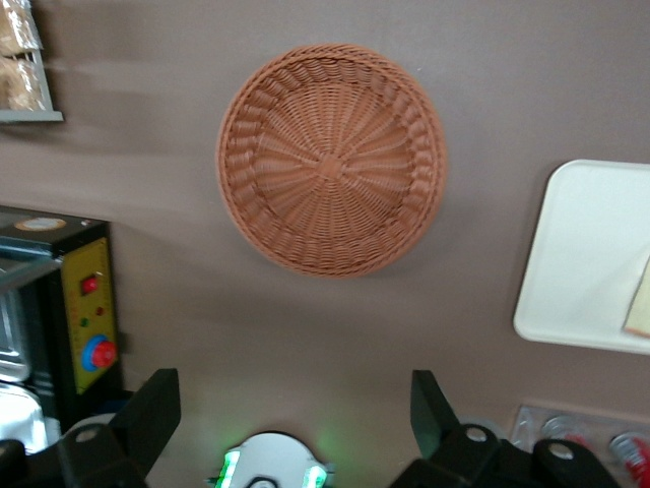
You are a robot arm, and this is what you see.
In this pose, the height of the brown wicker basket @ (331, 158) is 61 millimetres.
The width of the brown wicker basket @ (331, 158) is 290 millimetres.
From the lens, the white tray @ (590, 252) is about 544 millimetres away.
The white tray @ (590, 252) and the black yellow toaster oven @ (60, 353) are 766 millimetres apart.
